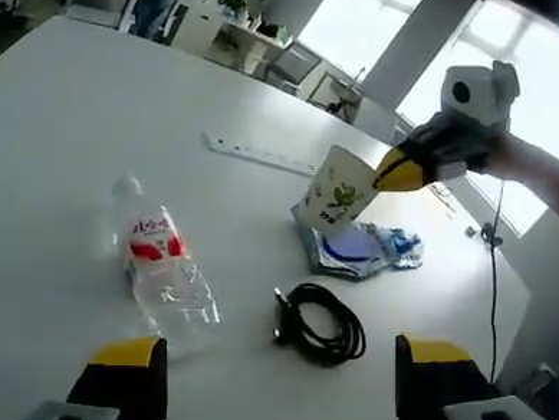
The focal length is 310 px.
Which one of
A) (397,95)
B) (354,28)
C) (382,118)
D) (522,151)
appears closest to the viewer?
(522,151)

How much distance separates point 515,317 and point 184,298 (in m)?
1.149

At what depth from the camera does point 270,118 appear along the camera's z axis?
31.26 inches

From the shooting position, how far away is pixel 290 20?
173.01 inches

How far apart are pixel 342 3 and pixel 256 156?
13.999 ft

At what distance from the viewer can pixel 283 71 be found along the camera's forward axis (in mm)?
2650

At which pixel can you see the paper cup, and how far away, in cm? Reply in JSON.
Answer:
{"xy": [331, 190], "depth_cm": 28.9}

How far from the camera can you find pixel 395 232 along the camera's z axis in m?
0.644

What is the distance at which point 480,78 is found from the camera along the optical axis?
0.229 meters

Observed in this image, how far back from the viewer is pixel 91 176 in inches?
11.78

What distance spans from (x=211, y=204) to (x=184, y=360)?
0.706ft

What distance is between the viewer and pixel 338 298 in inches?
15.32

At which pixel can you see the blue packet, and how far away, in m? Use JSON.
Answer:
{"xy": [355, 248], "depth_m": 0.489}

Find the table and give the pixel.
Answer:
(0, 239)

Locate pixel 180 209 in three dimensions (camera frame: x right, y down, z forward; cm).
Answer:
(-11.9, -0.1, 35.0)

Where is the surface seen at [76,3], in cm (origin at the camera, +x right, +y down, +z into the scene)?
(-119.5, -120.6, 116.3)

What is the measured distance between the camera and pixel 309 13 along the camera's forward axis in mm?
4067

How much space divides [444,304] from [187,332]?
0.543 m

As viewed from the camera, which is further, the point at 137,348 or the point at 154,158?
the point at 154,158

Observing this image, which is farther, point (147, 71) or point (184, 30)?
point (184, 30)
